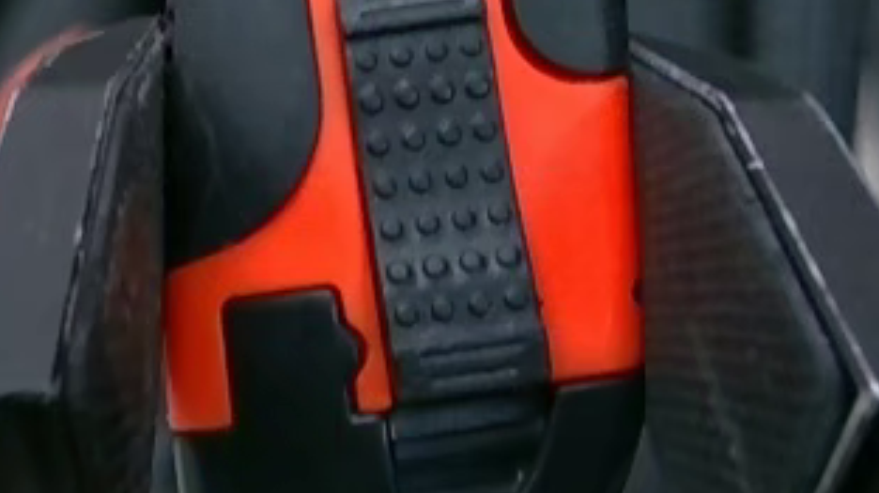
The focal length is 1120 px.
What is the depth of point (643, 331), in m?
0.09
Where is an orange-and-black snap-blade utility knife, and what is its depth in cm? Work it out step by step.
Position in the image: (407, 353)
Edge pixels: (175, 67), (623, 52)
Size in pixels = sqrt((623 - 175)^2 + (67 - 52)^2) = 448 px
True size ≈ 3.5 cm
Distance from the camera = focal length * true size / size in pixels = 1120 * 3.5 / 448 = 8.8 cm
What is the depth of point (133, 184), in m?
0.07
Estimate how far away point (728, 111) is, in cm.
7.3
